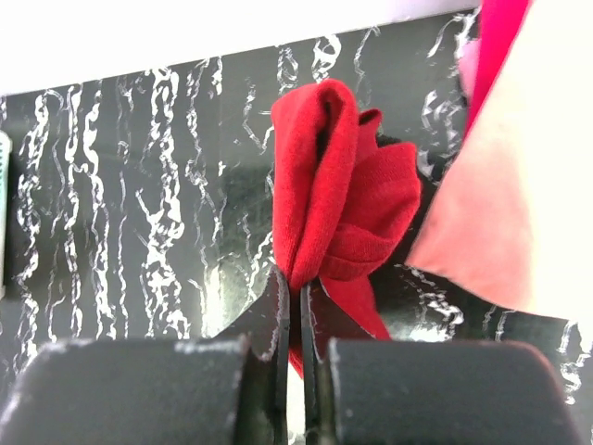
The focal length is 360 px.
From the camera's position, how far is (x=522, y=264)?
239 mm

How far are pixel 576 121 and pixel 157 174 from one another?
16.80 inches

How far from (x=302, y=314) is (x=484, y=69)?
24.2 cm

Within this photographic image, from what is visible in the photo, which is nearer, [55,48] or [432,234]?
[432,234]

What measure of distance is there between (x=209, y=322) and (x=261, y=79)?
28.9 centimetres

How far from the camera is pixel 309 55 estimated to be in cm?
37.9

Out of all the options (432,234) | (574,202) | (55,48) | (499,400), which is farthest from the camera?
(55,48)

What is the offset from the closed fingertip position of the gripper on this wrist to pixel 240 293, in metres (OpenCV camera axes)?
(-0.068, 0.058, 0.272)

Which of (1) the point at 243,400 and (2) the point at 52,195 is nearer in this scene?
(1) the point at 243,400

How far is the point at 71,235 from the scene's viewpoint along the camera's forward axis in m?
0.526

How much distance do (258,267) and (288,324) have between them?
32.9 centimetres

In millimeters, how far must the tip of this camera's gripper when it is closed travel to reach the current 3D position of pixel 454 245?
154

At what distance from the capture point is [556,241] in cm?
22.8

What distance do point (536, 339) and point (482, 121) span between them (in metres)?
0.201

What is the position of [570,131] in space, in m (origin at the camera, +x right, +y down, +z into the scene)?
(0.164, -0.058, 0.218)

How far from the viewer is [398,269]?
0.353 m

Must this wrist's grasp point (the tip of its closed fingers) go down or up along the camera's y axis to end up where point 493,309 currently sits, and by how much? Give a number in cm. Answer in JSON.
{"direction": "down", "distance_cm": 5.5}

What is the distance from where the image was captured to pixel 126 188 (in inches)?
18.98

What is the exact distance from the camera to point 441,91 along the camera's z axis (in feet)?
1.091

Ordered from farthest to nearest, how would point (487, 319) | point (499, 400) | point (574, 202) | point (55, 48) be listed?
point (55, 48)
point (487, 319)
point (574, 202)
point (499, 400)

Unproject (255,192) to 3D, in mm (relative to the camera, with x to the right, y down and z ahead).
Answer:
(-51, -38, 409)

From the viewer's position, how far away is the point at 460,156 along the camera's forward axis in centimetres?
24.8

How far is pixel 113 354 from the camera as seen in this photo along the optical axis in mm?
34

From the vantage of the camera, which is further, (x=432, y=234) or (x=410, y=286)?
(x=410, y=286)

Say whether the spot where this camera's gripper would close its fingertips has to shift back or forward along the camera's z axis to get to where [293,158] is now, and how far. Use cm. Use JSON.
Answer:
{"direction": "back", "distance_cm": 2.5}

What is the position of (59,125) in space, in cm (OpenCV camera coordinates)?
(-35.3, -14.8, 52.7)

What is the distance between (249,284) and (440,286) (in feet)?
0.671
